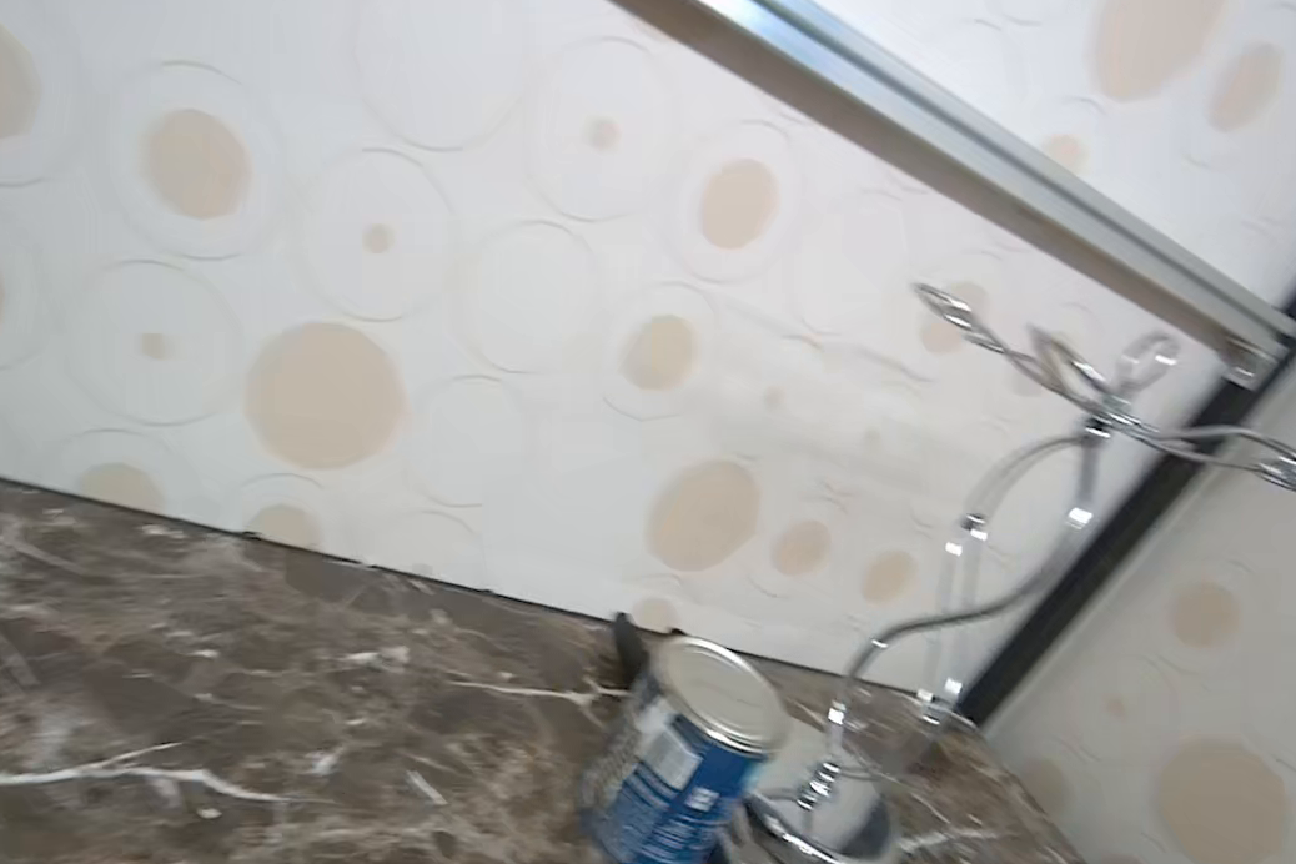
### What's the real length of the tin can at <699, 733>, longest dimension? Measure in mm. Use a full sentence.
Based on the photo, the length of the tin can at <699, 733> is estimated at 130 millimetres.

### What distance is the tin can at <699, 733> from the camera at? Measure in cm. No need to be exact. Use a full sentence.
The camera sees the tin can at <699, 733> at a depth of 45 centimetres.

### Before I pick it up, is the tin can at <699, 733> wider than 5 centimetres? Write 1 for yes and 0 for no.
1

